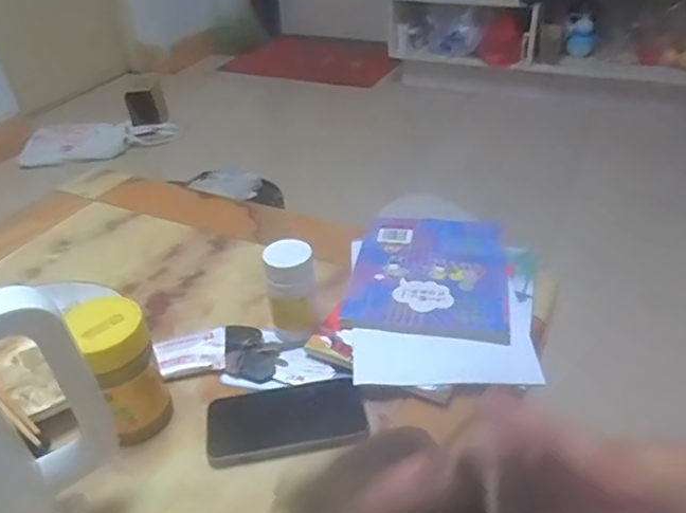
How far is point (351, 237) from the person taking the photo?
0.802m

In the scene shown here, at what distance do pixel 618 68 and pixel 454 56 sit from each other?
0.648 metres

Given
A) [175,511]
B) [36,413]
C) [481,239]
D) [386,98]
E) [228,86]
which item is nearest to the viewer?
[175,511]

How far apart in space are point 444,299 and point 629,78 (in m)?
2.110

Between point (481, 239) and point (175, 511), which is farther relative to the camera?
point (481, 239)

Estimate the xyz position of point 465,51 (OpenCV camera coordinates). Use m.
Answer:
(0.494, -0.830, 2.382)

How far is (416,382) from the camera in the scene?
22.59 inches

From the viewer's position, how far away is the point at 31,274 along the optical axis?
30.45 inches

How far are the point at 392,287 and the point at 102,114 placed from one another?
1.943 meters

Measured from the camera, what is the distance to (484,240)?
0.751 m

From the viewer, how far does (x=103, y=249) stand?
82.8 cm

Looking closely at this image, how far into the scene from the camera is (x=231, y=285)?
2.430ft

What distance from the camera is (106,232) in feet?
2.805

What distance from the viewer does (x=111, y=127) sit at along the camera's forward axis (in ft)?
7.034

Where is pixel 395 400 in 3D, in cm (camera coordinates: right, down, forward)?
(5.1, 14.0, 57.2)

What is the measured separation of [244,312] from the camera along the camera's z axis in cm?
70.0

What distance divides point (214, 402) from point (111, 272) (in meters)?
0.310

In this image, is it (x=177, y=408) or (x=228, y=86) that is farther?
(x=228, y=86)

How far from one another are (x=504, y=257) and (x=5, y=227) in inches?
28.82

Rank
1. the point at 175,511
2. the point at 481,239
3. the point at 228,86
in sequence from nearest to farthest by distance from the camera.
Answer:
1. the point at 175,511
2. the point at 481,239
3. the point at 228,86

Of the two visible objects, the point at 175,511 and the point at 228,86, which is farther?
the point at 228,86

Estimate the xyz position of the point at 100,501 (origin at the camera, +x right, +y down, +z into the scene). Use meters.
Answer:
(-0.205, 0.207, 0.499)

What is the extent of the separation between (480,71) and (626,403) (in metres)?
1.418
